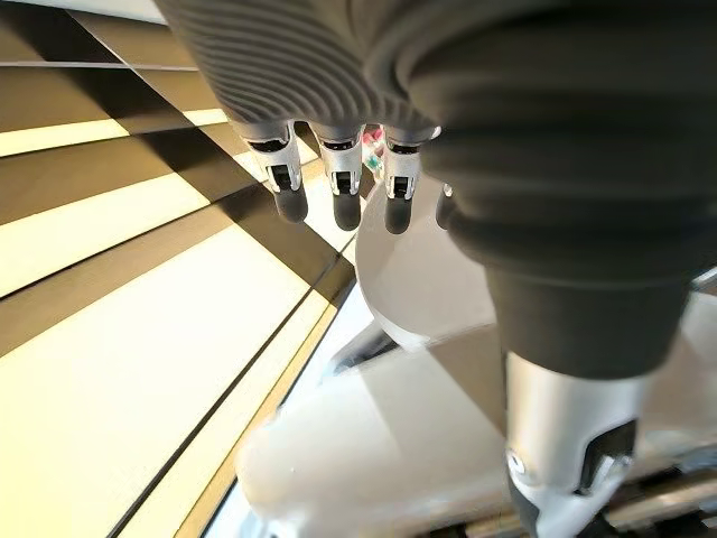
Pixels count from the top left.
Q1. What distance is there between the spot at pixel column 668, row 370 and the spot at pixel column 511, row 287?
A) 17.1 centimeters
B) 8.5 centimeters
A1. B

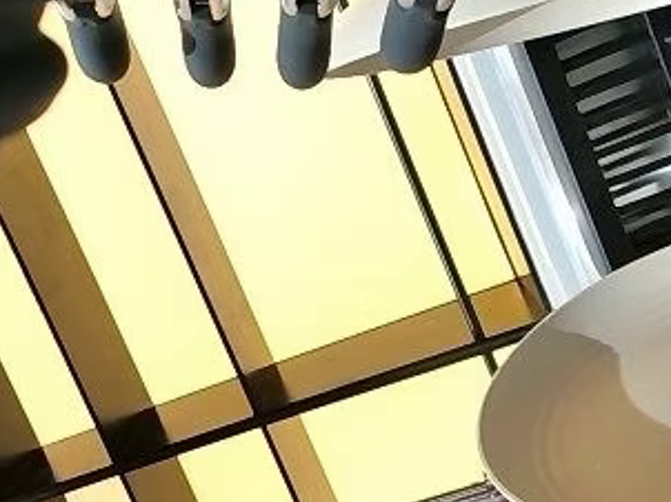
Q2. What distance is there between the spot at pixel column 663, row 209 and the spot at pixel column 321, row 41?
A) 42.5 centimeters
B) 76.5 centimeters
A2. A

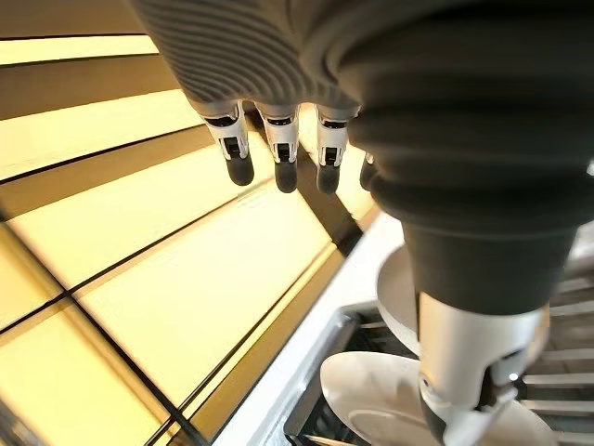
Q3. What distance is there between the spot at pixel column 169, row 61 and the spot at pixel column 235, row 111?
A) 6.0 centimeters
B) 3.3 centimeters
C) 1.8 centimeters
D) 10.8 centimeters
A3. B

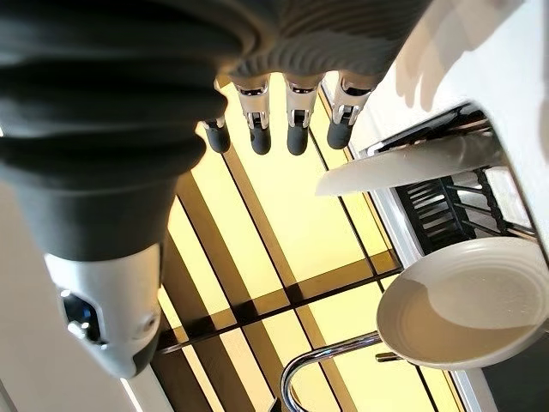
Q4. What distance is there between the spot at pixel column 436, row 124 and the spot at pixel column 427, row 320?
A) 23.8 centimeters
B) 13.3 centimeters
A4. A

